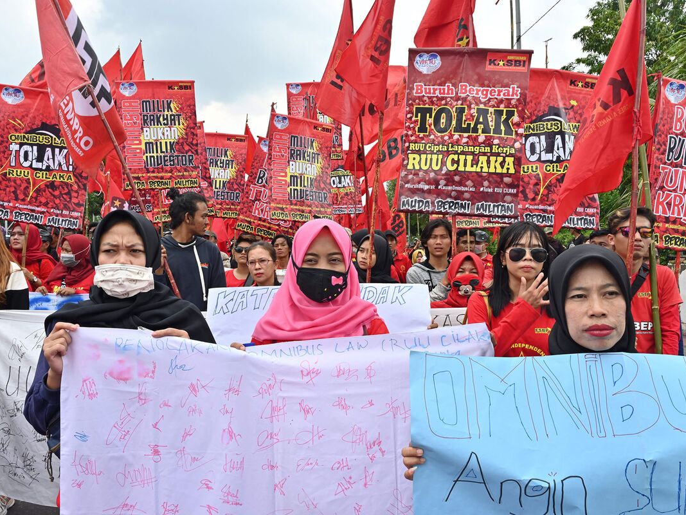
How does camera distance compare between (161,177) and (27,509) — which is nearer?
(27,509)

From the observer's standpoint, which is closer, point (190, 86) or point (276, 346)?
point (276, 346)

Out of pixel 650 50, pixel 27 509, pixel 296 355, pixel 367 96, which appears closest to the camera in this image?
pixel 296 355

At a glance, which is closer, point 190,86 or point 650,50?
point 190,86

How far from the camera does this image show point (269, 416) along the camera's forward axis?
237cm

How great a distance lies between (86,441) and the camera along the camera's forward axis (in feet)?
7.57

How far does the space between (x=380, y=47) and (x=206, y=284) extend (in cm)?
269

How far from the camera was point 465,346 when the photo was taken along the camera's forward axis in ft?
8.40

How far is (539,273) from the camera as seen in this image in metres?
3.13

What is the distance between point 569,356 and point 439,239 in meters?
3.83

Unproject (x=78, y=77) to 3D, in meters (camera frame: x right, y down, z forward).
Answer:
(-1.96, -1.33, 4.32)

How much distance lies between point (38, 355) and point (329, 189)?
244 inches

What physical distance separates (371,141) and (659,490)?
7.47 meters

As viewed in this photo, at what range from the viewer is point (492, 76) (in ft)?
17.6

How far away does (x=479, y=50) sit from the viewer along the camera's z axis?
532 cm

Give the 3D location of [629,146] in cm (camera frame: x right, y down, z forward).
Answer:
(174, -67, 360)

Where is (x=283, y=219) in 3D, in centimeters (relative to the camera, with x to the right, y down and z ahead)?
(-91, -58, 893)

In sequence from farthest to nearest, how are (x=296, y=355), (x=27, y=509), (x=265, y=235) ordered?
1. (x=265, y=235)
2. (x=27, y=509)
3. (x=296, y=355)

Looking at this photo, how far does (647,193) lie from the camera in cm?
352

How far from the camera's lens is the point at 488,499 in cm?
188

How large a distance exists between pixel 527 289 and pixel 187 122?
6716 mm

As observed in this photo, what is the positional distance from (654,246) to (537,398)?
7.05 feet

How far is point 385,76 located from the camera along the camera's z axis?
5386mm
